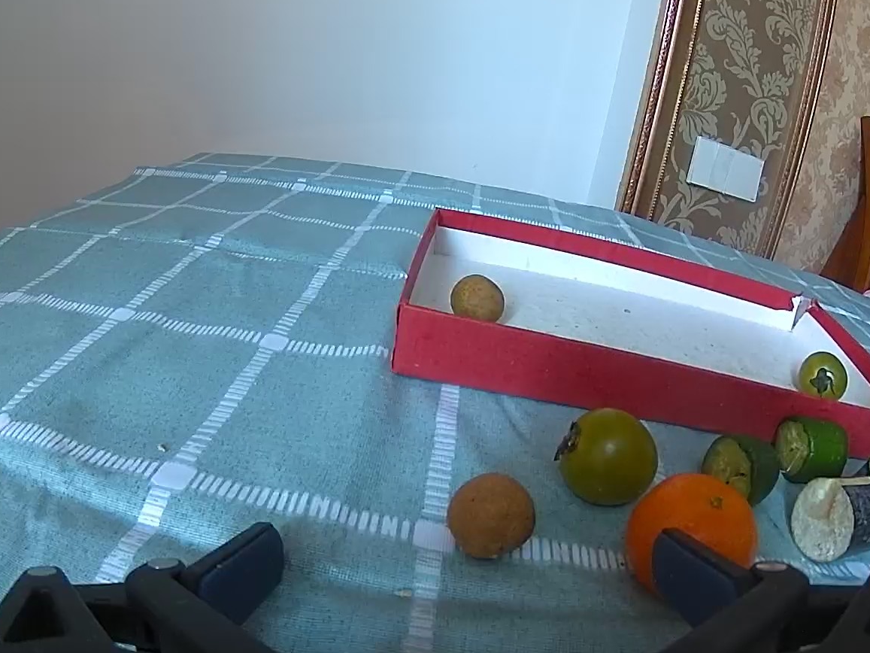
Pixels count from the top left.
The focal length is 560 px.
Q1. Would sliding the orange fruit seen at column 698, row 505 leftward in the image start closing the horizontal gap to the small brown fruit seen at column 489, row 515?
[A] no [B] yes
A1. [B] yes

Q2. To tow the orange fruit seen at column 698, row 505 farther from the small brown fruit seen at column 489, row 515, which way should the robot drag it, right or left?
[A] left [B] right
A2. [B] right

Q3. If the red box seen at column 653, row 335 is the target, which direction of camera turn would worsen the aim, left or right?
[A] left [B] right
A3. [A] left

